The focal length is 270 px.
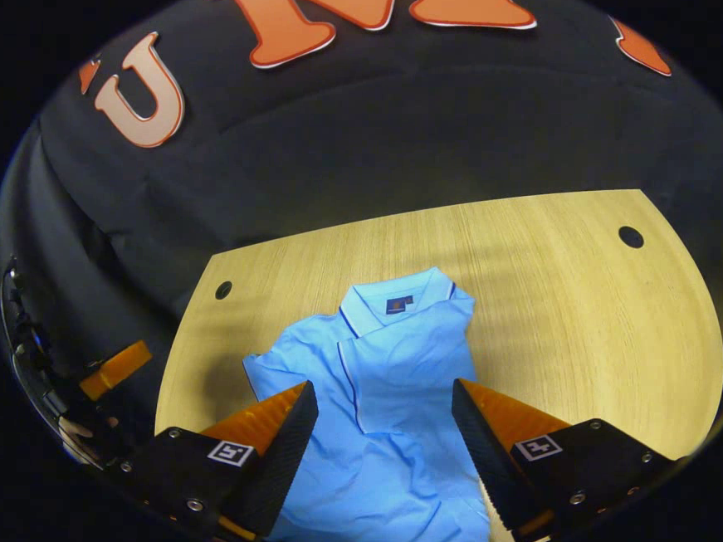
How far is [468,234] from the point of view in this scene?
42.5 cm

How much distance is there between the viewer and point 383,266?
1.472ft

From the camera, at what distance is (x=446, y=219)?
46.9 centimetres

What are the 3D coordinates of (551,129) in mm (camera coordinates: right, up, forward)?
(286, 248, 274)

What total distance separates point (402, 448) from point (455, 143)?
0.475 meters

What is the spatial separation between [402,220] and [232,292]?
42.1 cm

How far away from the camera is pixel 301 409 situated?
11.7 cm

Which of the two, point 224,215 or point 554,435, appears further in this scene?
point 224,215

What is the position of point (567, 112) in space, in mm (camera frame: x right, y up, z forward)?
(293, 265, 229)

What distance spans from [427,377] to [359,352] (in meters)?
0.100

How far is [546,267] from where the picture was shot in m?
0.325

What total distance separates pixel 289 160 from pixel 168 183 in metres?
0.277

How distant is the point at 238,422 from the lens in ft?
0.305

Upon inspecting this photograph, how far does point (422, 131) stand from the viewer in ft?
1.088

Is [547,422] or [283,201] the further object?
[283,201]

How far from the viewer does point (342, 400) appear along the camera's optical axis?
0.306 m

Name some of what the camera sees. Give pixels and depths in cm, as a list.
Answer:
- light blue polo shirt (388,399): 28.8 cm
- pale wooden worktop (590,324): 24.3 cm
